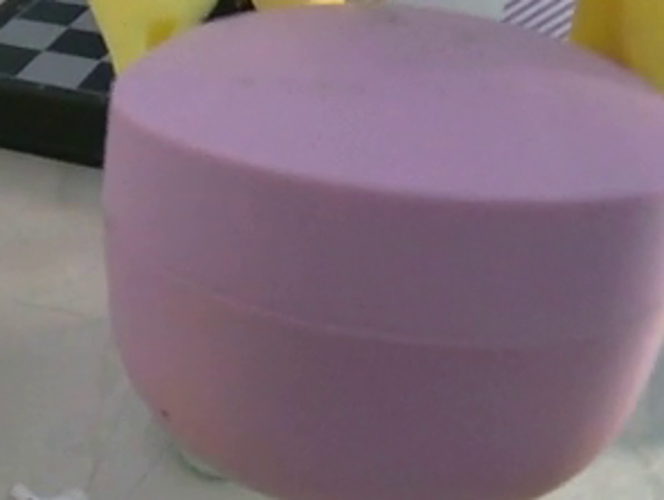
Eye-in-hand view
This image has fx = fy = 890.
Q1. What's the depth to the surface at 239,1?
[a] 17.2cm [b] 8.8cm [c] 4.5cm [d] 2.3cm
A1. b

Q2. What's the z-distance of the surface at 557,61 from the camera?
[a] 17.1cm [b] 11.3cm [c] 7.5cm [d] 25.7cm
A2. c

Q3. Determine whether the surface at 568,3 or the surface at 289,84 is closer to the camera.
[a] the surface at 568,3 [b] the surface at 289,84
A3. b

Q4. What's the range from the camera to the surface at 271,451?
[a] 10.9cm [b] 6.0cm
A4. b

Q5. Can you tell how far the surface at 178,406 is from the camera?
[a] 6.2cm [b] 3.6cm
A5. a

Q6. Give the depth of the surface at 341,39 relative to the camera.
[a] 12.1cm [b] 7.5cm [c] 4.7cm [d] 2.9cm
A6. b

